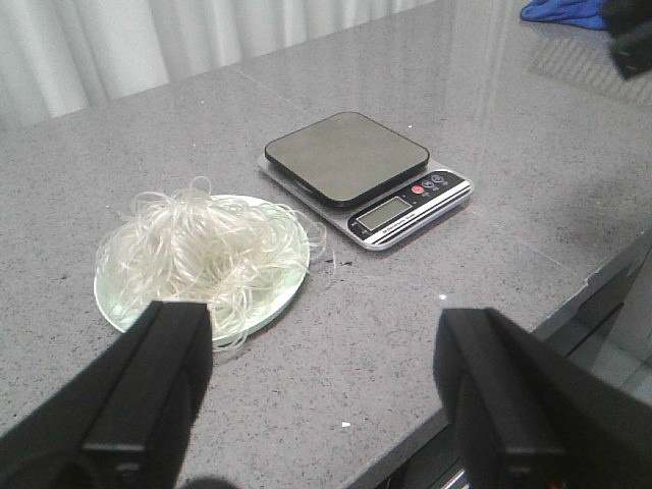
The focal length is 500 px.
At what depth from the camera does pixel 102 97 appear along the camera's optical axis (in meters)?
0.760

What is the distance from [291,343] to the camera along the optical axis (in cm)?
38.9

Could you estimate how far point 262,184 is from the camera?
21.91 inches

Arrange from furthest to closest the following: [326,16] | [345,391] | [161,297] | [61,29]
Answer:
[326,16] > [61,29] > [161,297] > [345,391]

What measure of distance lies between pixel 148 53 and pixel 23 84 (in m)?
0.171

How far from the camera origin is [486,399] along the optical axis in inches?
3.28

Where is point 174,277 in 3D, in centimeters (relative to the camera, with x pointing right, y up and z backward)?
(-11.5, -4.2, -37.8)

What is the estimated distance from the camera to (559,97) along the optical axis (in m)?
0.688

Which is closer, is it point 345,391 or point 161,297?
point 345,391

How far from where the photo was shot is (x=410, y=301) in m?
0.417

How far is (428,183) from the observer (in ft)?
1.661

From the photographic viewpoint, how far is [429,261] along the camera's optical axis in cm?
45.1

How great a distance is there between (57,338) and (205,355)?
1.173ft

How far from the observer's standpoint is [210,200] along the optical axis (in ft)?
1.266

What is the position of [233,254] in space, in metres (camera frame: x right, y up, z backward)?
(-0.072, -0.025, -0.387)

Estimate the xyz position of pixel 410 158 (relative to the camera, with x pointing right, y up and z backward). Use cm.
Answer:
(8.7, 6.6, -52.0)

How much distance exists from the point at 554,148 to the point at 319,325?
14.67 inches

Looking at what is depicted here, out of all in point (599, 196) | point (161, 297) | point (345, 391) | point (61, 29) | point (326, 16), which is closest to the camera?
point (345, 391)

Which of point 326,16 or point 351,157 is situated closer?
point 351,157

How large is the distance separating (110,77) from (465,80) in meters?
0.528

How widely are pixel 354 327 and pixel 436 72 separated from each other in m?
0.509

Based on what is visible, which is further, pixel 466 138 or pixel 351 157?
pixel 466 138

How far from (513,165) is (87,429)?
558mm
